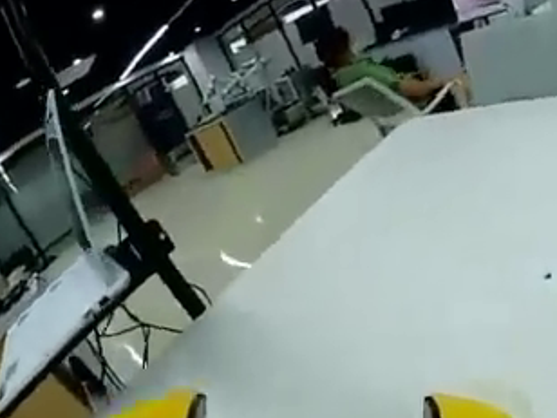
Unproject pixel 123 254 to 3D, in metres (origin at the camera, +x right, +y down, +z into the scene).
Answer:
(-0.215, 0.062, 0.494)

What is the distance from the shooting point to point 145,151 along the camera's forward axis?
5.292 meters

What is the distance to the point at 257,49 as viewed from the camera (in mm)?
5625

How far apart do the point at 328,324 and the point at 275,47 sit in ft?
18.648

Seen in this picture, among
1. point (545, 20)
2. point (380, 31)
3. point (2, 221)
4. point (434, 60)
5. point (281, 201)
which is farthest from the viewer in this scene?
point (2, 221)

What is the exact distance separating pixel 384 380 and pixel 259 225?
97.96 inches

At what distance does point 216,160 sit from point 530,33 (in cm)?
460.1

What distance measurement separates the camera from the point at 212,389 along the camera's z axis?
16.97 inches

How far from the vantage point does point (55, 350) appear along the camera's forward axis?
0.393m

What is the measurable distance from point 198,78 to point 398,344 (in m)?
5.504

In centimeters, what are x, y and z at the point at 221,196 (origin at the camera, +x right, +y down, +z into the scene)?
(-61.2, -13.4, 405.6)

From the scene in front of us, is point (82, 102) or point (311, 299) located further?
point (82, 102)

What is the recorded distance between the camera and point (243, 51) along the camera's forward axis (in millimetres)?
5460

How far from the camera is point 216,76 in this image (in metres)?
5.232

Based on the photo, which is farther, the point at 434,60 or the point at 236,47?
the point at 236,47

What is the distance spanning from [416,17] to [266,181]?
2452mm

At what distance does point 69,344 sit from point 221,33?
19.086 ft

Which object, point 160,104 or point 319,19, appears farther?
point 160,104

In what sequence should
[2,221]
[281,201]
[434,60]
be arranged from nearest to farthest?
[281,201]
[434,60]
[2,221]

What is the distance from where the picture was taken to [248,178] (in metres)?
4.165

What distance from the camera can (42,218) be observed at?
4986mm

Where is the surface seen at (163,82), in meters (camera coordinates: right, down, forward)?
(-1.698, -1.836, 5.173)

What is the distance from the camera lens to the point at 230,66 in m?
5.495
